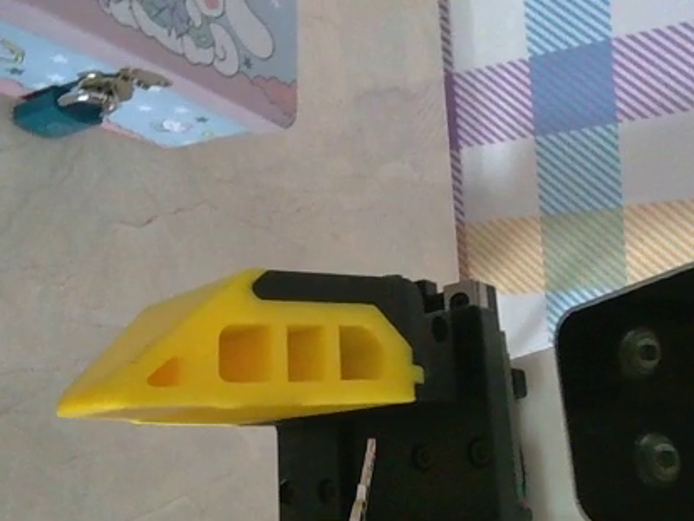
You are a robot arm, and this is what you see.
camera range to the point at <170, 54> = 24.9 cm
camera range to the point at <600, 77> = 72.1 cm
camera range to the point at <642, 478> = 11.2 cm
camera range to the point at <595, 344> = 12.2 cm
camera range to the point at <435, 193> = 68.0 cm
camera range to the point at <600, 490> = 11.9 cm
